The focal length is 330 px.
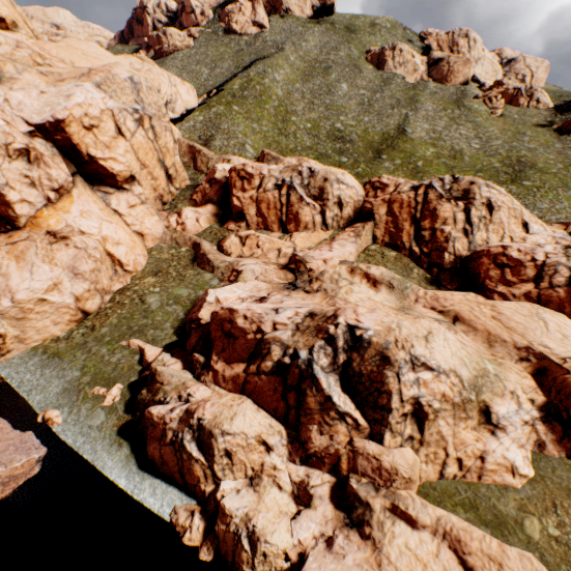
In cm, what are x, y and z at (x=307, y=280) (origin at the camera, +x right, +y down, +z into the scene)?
(196, -42, 3067)

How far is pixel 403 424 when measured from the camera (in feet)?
59.2

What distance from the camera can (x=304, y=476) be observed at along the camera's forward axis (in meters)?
18.1

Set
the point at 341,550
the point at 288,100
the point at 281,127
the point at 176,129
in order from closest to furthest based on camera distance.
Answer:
the point at 341,550, the point at 176,129, the point at 281,127, the point at 288,100

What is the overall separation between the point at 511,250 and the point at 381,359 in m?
20.2

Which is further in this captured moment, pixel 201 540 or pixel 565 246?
pixel 565 246

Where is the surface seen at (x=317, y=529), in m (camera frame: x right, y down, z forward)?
(1.59, 12.22, 16.17)

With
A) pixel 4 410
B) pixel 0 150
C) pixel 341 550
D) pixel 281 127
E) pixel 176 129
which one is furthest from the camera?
pixel 281 127

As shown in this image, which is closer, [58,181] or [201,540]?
[201,540]

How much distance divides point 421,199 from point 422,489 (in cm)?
2997

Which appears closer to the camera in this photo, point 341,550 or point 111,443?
point 341,550

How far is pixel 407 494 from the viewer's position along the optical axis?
16655 millimetres

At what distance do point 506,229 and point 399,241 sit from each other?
10879 millimetres

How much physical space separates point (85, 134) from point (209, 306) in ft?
76.9

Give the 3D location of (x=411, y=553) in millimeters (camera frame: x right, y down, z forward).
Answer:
(5765, 12295, 14883)

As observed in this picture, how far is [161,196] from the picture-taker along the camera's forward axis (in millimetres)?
45141

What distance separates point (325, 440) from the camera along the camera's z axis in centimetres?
1815

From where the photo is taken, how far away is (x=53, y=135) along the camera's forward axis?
107 ft

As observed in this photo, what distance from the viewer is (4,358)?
85.7 ft

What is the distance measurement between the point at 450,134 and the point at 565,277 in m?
45.5

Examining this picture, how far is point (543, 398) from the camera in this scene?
21.1 meters

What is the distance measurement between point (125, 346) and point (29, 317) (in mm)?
8639

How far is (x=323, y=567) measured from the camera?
14.5m
